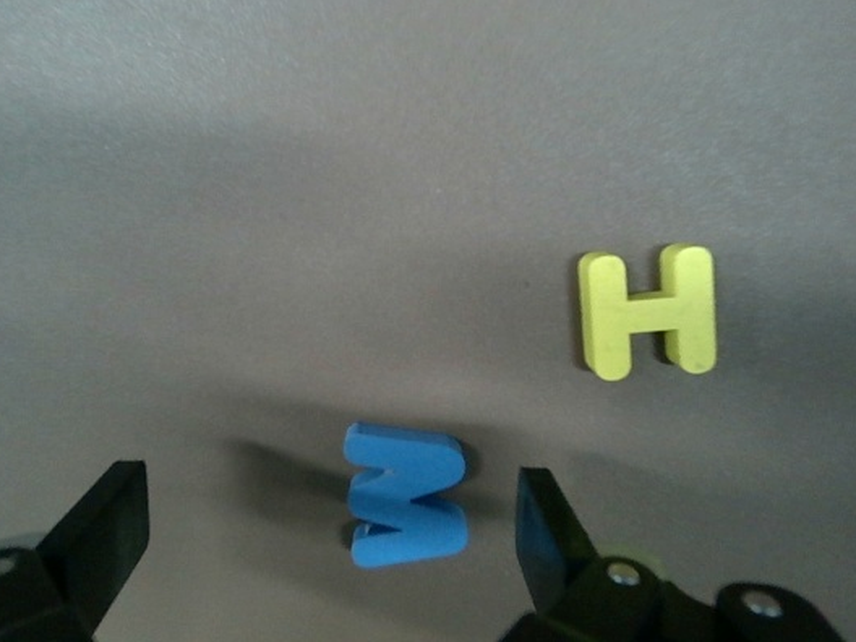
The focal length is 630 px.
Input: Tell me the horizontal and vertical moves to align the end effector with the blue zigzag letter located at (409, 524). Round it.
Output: 2 cm to the right and 1 cm down should do it.
